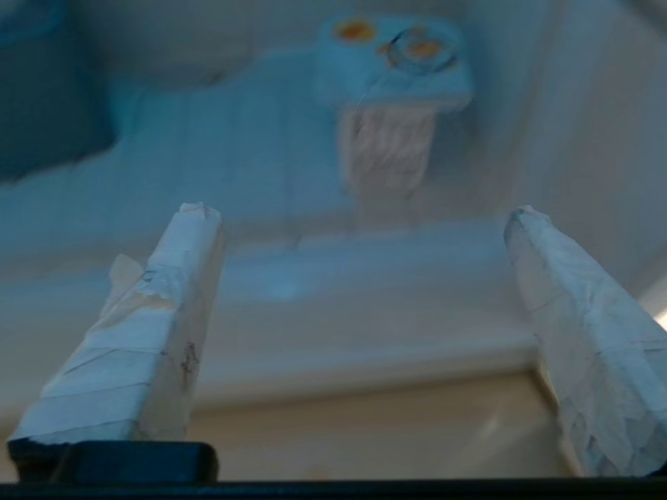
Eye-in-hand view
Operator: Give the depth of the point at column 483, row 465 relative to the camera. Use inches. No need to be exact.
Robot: Maybe 8 inches.
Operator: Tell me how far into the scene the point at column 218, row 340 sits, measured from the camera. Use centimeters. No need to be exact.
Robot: It's about 20 centimeters away.
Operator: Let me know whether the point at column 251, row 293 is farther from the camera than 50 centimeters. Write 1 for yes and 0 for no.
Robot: 0
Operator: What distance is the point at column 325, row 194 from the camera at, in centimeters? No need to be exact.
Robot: The point at column 325, row 194 sits about 24 centimeters away.
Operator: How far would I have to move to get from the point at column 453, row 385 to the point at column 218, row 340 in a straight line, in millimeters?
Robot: About 120 millimeters.
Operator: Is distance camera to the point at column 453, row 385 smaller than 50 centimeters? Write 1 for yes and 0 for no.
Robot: 1
